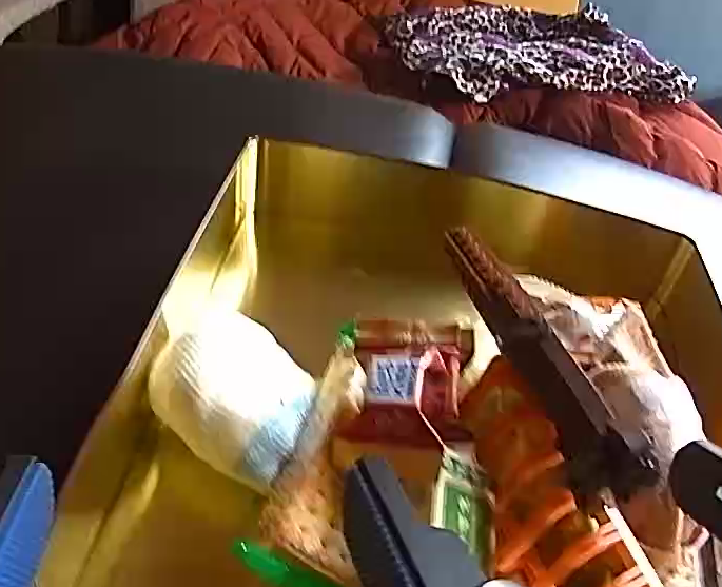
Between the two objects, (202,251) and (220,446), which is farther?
(202,251)

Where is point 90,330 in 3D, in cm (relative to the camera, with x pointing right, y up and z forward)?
(-13.7, -1.9, 30.9)

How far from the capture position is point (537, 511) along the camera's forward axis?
0.20 meters

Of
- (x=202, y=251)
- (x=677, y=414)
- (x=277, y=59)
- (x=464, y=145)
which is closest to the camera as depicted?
(x=677, y=414)

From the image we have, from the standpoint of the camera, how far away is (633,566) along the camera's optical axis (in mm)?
185

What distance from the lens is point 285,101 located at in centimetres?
51.8

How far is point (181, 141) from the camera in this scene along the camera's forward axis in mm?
455

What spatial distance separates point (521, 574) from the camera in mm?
193

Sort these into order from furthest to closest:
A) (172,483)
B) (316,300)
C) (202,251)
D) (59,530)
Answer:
(316,300) → (202,251) → (172,483) → (59,530)

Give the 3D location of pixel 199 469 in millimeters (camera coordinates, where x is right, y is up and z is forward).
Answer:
(-64, -73, 253)

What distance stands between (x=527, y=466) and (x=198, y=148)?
33.6 cm

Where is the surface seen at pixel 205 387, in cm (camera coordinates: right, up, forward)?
(-5.6, -3.4, 22.7)

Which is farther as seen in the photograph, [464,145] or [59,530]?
[464,145]

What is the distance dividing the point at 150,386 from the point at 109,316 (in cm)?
9.7

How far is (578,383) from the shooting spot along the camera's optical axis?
212mm

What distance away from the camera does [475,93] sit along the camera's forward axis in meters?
0.71

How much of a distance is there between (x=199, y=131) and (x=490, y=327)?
30.8 cm

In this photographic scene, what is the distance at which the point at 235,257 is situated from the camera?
35.1cm

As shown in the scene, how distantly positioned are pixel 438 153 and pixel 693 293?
0.23 m

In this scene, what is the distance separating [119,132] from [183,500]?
318 mm

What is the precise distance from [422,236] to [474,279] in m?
0.11

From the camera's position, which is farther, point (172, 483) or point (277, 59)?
point (277, 59)

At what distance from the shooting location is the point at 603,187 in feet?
1.62
